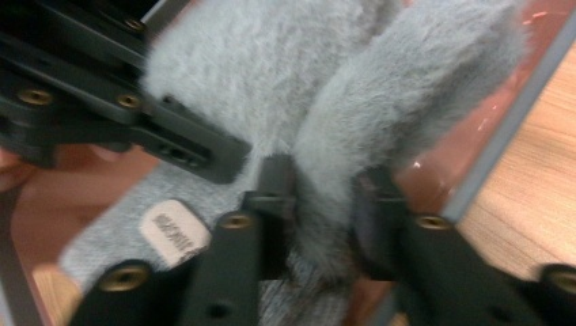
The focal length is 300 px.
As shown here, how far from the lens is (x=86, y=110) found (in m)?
0.086

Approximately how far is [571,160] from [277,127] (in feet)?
0.496

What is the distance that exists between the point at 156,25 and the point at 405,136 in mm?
164

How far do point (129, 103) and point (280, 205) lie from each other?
0.197ft

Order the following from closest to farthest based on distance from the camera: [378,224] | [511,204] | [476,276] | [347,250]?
[476,276] → [378,224] → [347,250] → [511,204]

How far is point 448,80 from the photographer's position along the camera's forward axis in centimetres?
8.5

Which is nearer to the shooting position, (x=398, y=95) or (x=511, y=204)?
(x=398, y=95)

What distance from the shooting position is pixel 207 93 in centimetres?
11.1

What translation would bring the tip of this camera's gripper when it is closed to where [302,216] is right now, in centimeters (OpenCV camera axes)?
(-0.4, 1.2, -1.3)

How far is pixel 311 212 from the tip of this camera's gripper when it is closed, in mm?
20

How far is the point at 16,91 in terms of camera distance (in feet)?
0.246

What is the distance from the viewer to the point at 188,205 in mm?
123

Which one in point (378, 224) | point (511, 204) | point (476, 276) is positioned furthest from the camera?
point (511, 204)

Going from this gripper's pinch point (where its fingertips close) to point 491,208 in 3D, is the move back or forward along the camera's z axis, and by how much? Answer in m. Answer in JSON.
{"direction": "forward", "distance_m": 0.039}

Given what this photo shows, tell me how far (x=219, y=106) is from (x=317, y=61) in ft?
0.131

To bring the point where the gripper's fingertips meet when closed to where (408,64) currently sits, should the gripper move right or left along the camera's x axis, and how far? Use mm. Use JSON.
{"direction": "right", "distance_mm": 26}

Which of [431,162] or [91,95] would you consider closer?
[91,95]

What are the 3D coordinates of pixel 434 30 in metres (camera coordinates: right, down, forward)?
(0.042, -0.038, 0.083)

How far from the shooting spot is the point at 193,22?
4.48 inches

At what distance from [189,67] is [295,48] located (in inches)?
1.58

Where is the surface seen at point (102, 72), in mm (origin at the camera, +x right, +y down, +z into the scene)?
(-73, -36, 116)

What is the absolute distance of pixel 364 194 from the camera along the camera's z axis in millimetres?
80

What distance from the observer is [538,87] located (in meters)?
0.167

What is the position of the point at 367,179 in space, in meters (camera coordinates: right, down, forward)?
(0.023, 0.005, 0.083)

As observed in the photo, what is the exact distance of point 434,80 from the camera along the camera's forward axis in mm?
84

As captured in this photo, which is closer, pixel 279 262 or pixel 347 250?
pixel 279 262

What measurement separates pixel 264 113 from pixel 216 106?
0.018 meters
